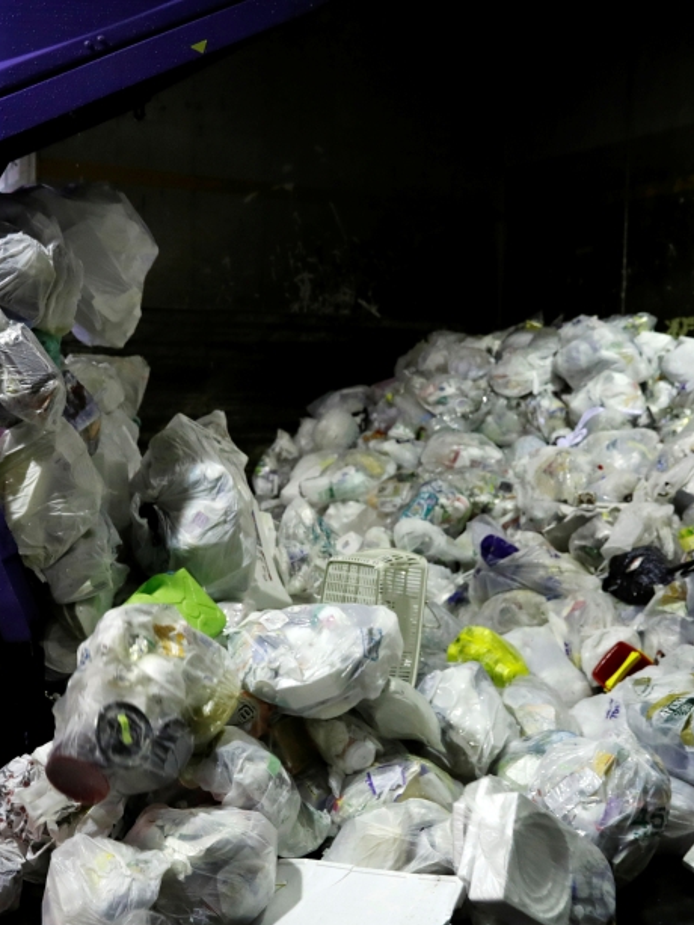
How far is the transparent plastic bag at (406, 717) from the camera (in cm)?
295.5
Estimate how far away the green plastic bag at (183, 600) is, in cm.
308.8
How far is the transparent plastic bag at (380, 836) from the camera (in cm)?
268.8
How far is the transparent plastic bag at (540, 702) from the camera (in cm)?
339.8
